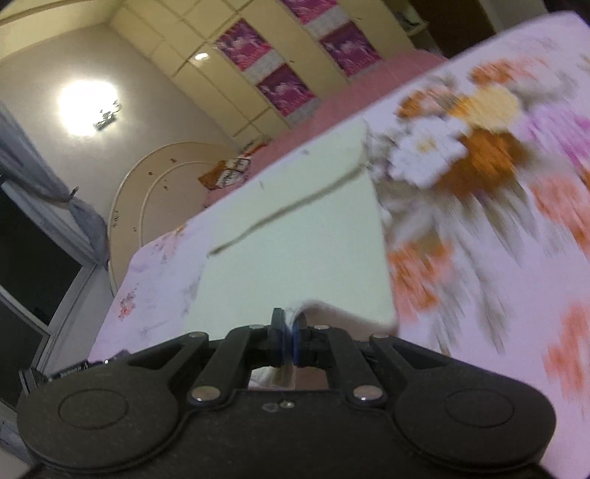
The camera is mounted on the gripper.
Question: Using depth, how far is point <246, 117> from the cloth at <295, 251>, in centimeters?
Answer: 260.7 centimeters

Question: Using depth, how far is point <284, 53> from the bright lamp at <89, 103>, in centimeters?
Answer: 173.2 centimeters

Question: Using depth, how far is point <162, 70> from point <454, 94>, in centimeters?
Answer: 293.9 centimeters

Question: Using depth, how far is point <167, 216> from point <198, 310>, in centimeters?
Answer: 149.1 centimeters

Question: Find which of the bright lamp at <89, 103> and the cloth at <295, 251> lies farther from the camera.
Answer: the bright lamp

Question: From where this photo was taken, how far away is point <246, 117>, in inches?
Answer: 100.1 inches

